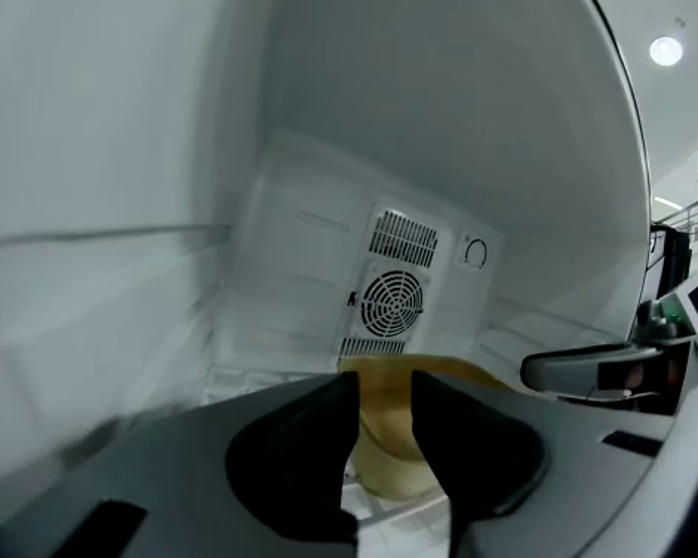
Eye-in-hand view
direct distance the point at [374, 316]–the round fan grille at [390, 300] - 0.026 m
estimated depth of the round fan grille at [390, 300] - 0.249 m
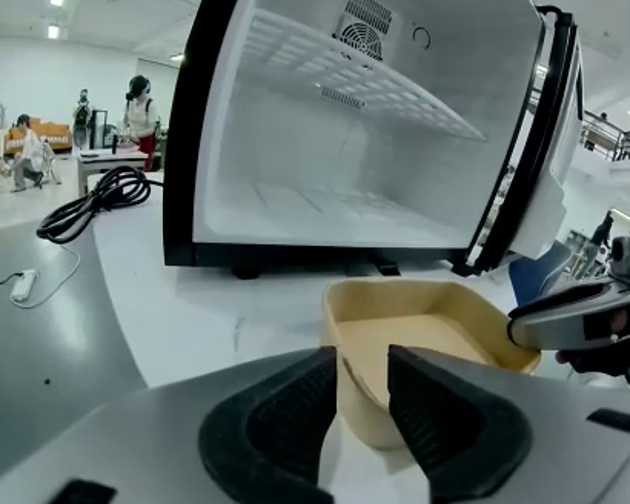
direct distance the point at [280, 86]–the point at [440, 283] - 0.339 m
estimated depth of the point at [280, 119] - 0.324 m
